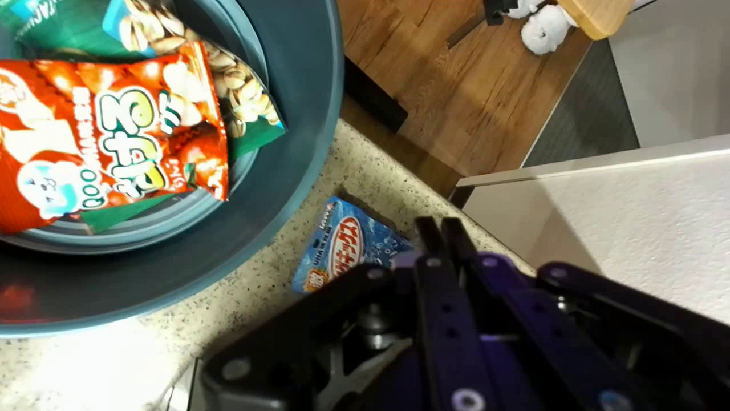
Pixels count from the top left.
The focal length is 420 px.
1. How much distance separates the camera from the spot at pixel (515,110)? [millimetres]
1510 mm
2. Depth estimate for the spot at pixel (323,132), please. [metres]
0.266 m
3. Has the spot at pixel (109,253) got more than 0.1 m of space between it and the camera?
Yes
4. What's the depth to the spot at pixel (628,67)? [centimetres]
166.5 cm
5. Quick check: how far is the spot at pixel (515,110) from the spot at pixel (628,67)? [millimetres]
566 mm
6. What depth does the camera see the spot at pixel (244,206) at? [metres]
0.287 m
